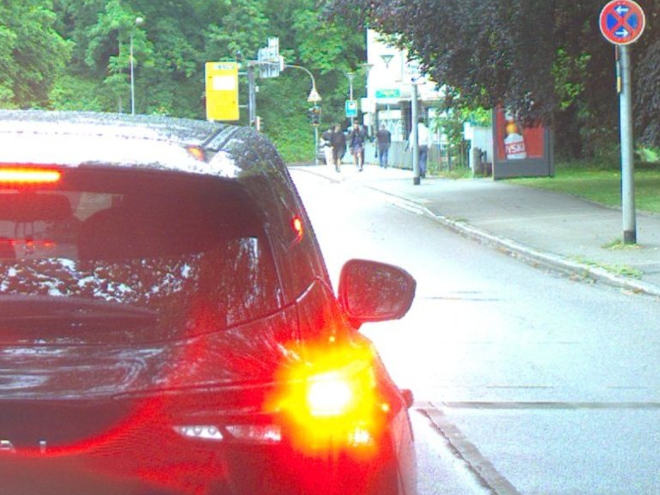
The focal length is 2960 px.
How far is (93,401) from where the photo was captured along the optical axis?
514 cm

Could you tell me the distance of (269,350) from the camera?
5.19 metres

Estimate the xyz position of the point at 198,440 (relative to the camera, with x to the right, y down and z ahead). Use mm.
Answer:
(-233, 338, 5233)

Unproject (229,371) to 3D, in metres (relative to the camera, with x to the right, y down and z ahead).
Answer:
(-0.18, 0.22, 5.21)

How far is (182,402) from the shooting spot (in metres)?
5.17

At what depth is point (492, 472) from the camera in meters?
14.6

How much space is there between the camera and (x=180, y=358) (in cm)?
515

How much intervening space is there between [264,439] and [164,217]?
430 millimetres

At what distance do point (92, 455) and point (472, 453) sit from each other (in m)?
9.97

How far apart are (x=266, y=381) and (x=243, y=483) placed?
0.18m

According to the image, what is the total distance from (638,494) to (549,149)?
202 feet

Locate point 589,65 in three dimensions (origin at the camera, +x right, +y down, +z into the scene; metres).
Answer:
(6.18, -4.30, 70.63)

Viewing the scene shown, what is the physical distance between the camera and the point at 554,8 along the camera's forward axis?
5748 cm

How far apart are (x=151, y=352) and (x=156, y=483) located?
31 cm

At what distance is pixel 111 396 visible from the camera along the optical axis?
5.15m

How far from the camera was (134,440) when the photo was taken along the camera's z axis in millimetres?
5127

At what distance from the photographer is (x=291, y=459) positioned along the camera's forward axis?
16.8 feet
